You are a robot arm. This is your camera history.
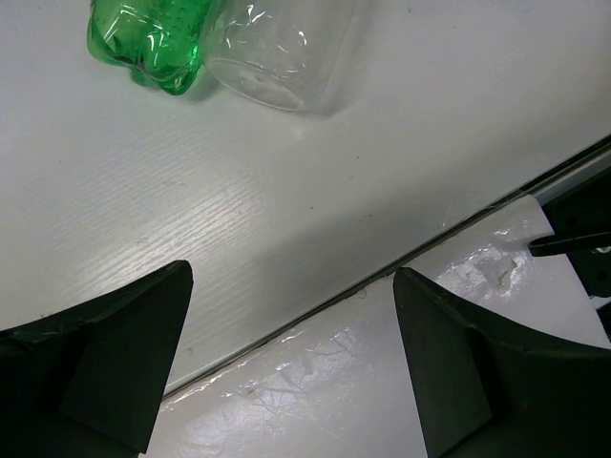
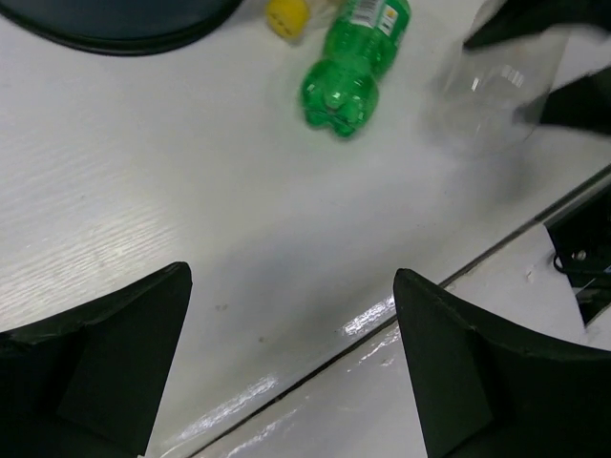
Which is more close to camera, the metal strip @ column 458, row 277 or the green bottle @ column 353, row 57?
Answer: The green bottle
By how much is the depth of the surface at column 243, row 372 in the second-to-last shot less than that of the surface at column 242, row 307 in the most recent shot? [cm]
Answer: 4.9cm
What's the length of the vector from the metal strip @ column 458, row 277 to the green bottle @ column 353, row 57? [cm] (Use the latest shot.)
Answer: 21.5cm
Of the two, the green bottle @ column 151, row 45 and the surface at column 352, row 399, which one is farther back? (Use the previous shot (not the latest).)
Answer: The surface at column 352, row 399
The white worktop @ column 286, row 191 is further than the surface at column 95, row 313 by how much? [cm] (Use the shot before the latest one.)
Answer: 15.1cm
